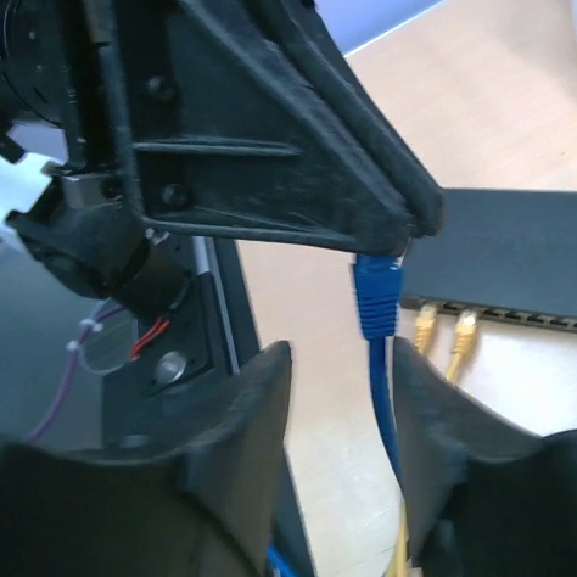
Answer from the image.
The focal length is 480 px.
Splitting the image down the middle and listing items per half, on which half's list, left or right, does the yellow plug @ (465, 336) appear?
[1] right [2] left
[1]

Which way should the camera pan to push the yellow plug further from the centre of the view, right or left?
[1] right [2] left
[2]

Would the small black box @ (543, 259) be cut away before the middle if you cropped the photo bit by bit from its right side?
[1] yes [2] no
[1]

